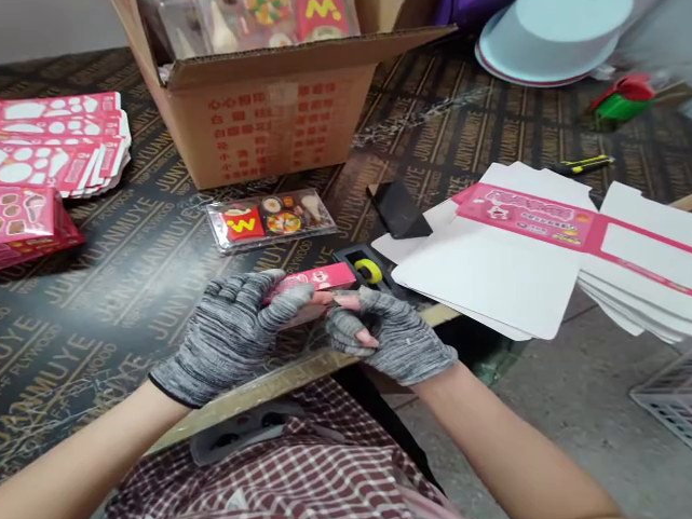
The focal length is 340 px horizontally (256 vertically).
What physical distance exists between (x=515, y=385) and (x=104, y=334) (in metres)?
1.172

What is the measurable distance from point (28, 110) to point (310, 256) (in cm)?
64.0

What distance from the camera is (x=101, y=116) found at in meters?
0.572

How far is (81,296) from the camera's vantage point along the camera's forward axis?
42.9cm

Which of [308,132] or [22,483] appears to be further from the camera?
[308,132]

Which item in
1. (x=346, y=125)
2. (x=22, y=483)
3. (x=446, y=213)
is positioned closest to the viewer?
(x=22, y=483)

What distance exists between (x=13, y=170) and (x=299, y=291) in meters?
0.564

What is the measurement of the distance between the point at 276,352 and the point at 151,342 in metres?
0.166

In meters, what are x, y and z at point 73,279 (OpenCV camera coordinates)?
(-0.391, 0.039, 0.438)

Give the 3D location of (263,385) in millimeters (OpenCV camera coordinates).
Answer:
(-101, 201, 407)

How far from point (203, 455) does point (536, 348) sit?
1.084 metres

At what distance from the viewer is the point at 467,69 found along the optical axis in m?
0.874

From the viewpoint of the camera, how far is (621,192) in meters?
0.669

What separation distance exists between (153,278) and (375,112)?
62.5cm

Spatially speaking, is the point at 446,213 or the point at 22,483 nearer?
the point at 22,483

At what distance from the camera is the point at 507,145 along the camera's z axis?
742 millimetres

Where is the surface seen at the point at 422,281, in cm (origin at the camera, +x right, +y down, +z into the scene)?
(10.6, 4.2, 52.5)

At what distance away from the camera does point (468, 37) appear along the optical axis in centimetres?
92.8

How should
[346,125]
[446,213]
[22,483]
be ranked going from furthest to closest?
[446,213] > [346,125] > [22,483]

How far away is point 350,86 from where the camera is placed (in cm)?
48.1

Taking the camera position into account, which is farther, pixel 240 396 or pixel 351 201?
pixel 351 201

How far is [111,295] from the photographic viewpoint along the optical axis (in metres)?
0.439

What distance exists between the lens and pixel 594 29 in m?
0.762
